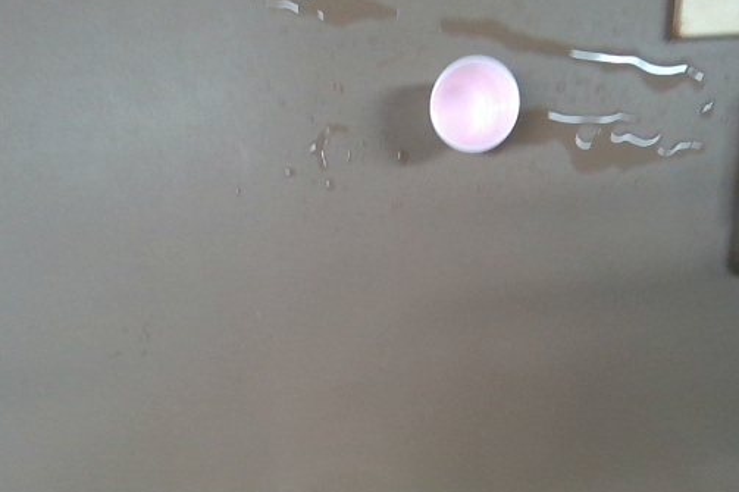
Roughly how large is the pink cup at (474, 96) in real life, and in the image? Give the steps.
True size ≈ 8.1 cm
Endpoints: (474, 56), (474, 152)
Size in the image = 152 - 56 = 96 px
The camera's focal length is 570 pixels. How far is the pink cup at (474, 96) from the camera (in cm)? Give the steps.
Distance from the camera = focal length · true size / size in the image = 570 · 8.1 / 96 = 48.1 cm
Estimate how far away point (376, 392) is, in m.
0.659
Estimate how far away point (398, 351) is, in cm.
64.4
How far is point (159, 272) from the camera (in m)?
0.615
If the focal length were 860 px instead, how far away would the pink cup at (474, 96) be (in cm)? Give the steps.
Distance from the camera = focal length · true size / size in the image = 860 · 8.1 / 96 = 72.6 cm
